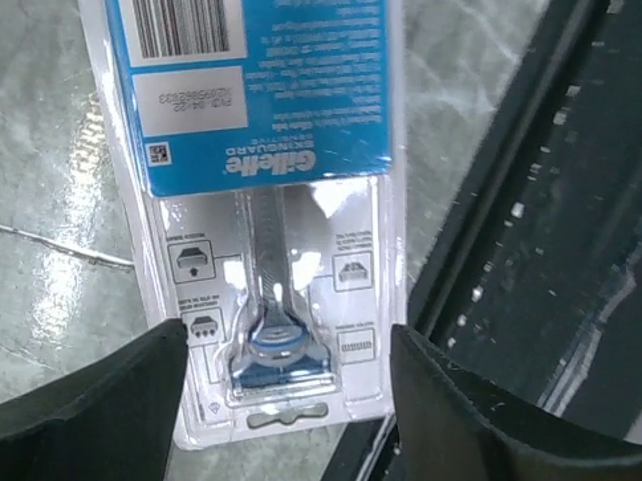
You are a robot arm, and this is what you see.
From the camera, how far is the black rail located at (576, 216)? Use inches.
The black rail located at (576, 216) sits about 8.7 inches away.
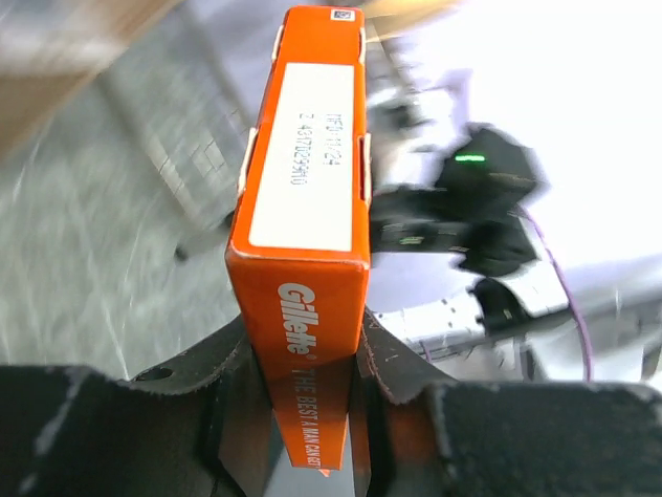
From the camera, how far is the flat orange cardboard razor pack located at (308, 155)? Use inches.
The flat orange cardboard razor pack located at (308, 155) sits about 3.3 inches away.
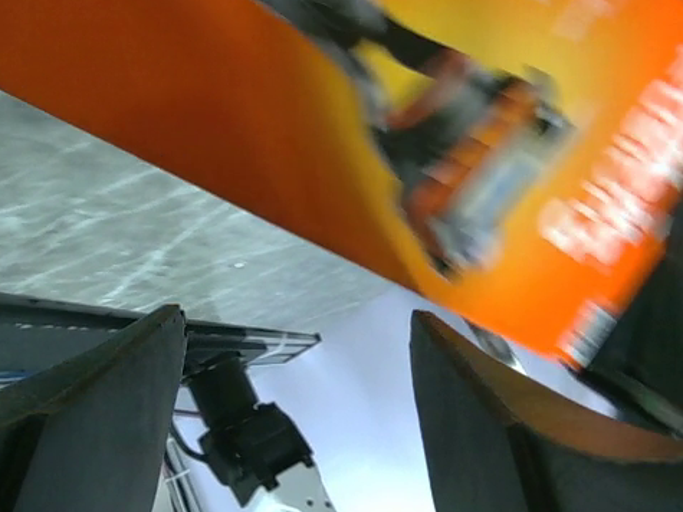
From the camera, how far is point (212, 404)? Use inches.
Point (212, 404) sits about 22.6 inches away.
